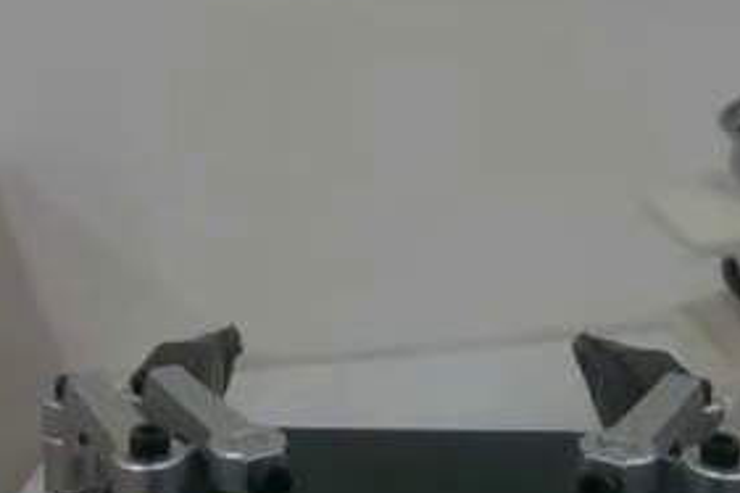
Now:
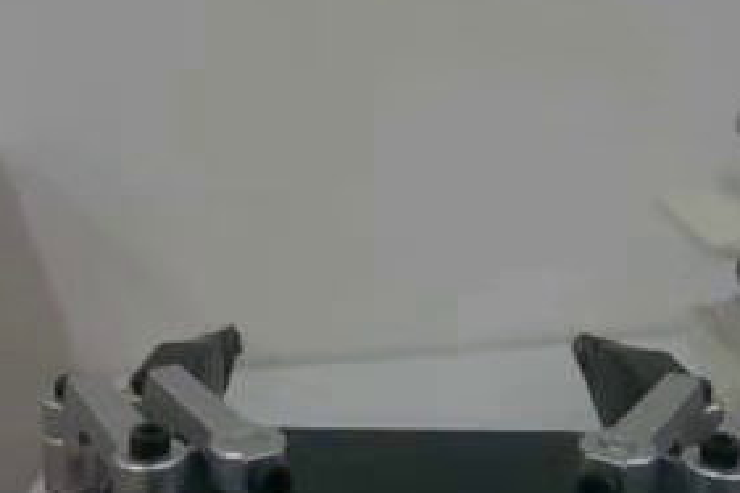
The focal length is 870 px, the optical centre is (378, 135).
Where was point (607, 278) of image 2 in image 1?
[593, 275]
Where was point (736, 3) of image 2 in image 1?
[718, 0]
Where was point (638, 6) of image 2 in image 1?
[622, 3]
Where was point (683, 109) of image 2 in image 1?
[667, 106]
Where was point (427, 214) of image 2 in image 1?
[414, 214]
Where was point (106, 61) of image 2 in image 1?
[89, 65]
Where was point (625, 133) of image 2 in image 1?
[610, 130]
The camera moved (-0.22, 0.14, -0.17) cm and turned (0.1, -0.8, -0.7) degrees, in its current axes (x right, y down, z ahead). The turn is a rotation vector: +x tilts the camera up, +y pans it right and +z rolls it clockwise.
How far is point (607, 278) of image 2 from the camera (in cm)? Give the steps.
In image 1: (593, 275)
Lens distortion: small
Corrected for the turn = (593, 275) rotated by (-0.1, 0.8, 0.7) degrees = (604, 280)
Shift in x = 604 - 607 = -3 px, too small to triangulate
Estimated depth: about 69.5 cm
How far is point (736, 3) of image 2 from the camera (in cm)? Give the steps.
In image 1: (718, 0)
Lens distortion: small
Corrected for the turn = (718, 0) rotated by (-0.1, 0.8, 0.7) degrees = (734, 5)
Shift in x = 734 - 736 = -2 px, too small to triangulate
Estimated depth: about 65.9 cm
